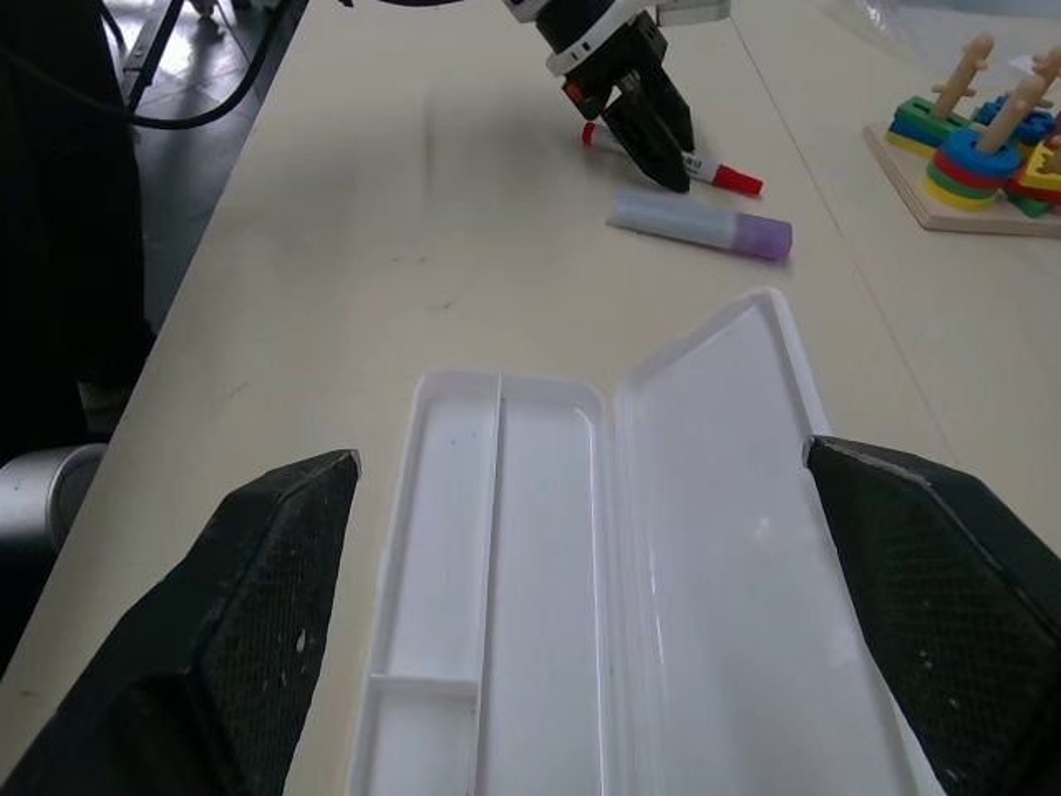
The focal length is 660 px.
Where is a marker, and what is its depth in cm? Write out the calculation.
Location: (642, 211)
Edges: (615, 205), (792, 243)
Size in pixels = sqrt((792 - 615)^2 + (243 - 205)^2) = 181 px
Actual size ≈ 11.0 cm
Depth = focal length * actual size / size in pixels = 660 * 11.0 / 181 = 40.1 cm
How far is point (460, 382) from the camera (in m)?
0.32
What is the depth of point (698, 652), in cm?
21.1
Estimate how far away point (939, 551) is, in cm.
7.1
